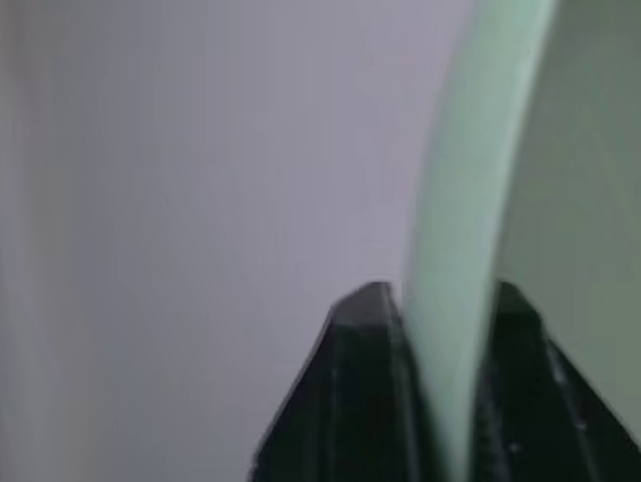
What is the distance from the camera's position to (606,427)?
63 mm

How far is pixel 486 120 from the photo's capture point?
0.068 meters

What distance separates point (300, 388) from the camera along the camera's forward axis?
6.6cm

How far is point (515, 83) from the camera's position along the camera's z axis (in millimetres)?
65

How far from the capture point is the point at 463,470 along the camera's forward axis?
2.54 inches

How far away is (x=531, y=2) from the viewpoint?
6.7 cm

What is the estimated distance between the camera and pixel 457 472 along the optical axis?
0.212ft

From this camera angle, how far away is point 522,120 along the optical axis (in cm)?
6.4

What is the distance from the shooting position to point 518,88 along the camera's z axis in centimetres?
6.4
